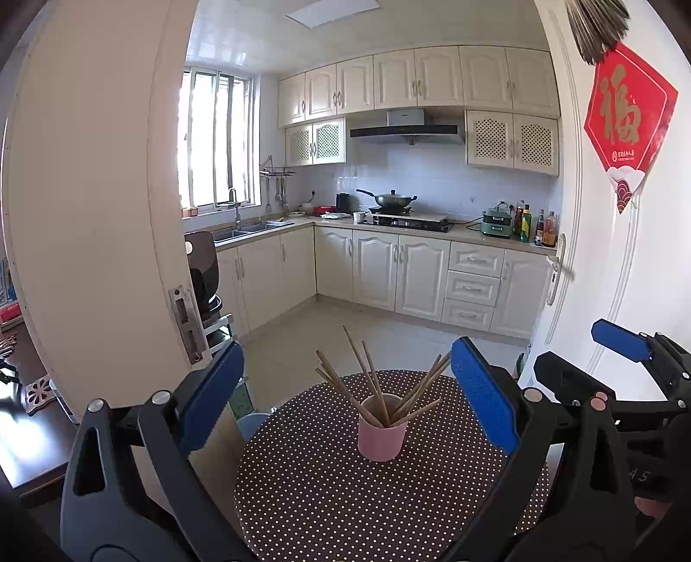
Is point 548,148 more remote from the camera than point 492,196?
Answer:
No
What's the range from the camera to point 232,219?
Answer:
Estimated at 2.18 meters.
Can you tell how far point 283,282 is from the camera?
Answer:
Roughly 2.12 meters from the viewpoint.
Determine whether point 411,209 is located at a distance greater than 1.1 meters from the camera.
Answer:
Yes
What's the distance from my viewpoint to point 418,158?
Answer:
Maybe 2.19 meters.
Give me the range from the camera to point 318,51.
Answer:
About 1.73 meters from the camera.
